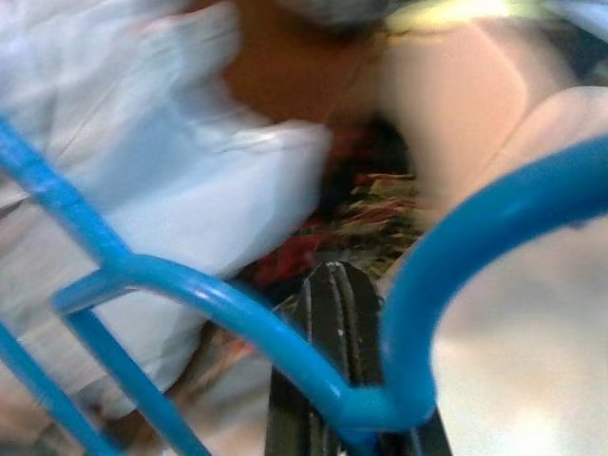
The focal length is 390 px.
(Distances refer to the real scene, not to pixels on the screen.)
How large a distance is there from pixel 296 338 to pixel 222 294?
0.016 metres

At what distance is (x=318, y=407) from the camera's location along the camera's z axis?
0.063 m

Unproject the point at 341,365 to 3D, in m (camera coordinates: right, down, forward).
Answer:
(0.007, 0.025, 0.068)

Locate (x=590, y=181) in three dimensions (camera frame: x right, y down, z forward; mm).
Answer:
(38, -6, 52)

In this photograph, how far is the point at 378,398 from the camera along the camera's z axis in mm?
61

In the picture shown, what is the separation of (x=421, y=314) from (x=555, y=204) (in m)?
0.024

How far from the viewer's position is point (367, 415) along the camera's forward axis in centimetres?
6.1

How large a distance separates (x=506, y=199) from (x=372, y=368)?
0.115 feet

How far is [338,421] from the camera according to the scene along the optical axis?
0.062m

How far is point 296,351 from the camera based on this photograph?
6.5 cm

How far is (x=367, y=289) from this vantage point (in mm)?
85

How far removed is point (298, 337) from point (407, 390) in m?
0.019

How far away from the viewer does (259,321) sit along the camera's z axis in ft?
0.221

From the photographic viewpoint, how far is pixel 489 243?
5.5cm

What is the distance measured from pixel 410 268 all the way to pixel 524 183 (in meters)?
0.020

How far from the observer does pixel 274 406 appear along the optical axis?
0.065 metres

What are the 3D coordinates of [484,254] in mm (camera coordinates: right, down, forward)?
(26, 4, 55)
